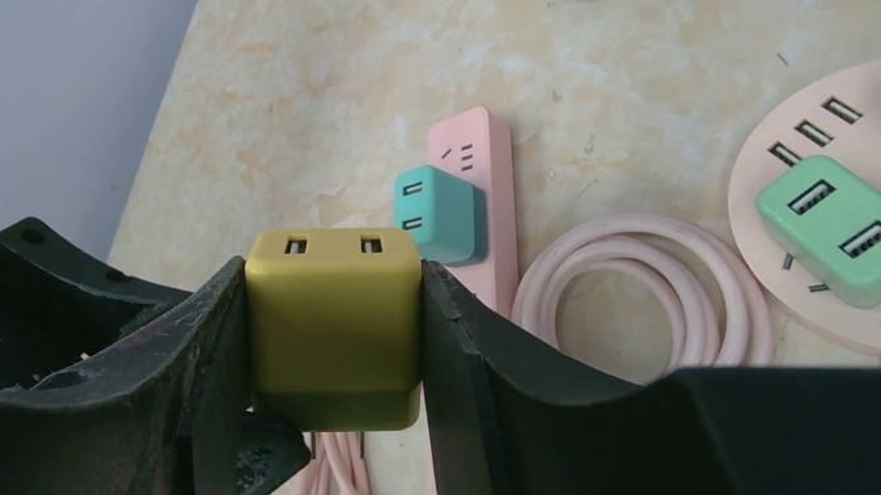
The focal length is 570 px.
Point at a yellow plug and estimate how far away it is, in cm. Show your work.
Position in the image: (331, 279)
Edge pixels: (332, 230), (335, 432)
Size in the image = sqrt((335 - 332)**2 + (432 - 230)**2) = 202 px
True size ~ 4.8 cm
Depth = focal length * true size / size in the image = 570 * 4.8 / 202 = 13.5 cm
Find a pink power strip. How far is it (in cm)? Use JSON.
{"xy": [470, 136], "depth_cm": 31.8}
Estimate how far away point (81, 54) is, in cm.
62.8
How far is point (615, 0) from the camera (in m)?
0.316
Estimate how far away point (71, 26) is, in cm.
61.7
